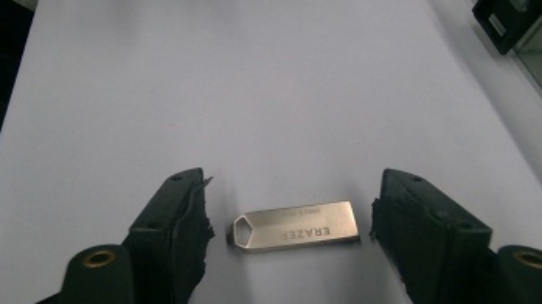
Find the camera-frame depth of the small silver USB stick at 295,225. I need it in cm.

Estimated at 10.6 centimeters.

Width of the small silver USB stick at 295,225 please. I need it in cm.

Just about 1.2 centimeters.

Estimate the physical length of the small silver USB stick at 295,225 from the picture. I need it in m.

About 0.039 meters, I think.

